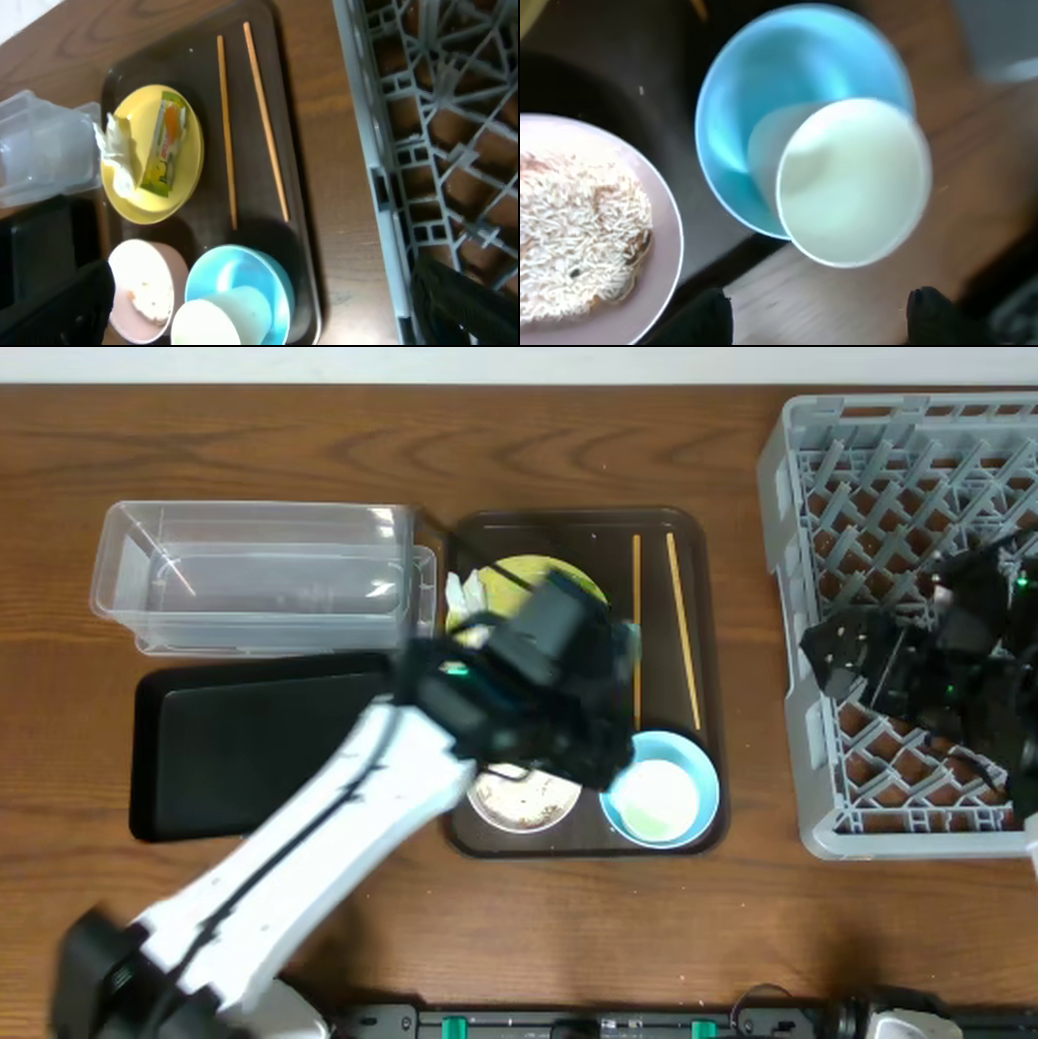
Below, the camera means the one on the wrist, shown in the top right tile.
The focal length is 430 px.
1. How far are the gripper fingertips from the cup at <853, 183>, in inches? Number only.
4.7
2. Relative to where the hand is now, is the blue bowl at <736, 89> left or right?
left
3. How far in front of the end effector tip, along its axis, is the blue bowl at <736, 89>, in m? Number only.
0.158
